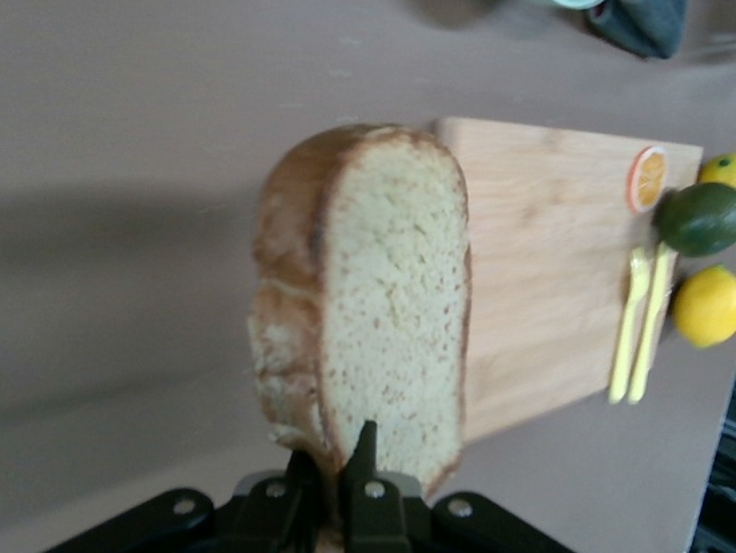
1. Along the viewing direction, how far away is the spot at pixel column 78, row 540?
10.2 cm
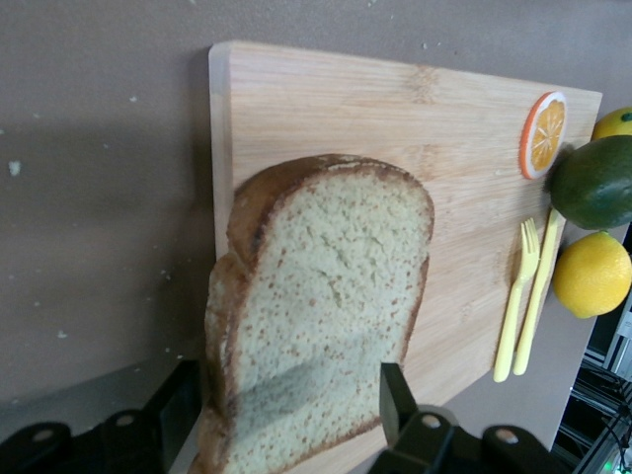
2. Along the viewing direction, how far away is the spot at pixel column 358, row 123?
16.2 cm
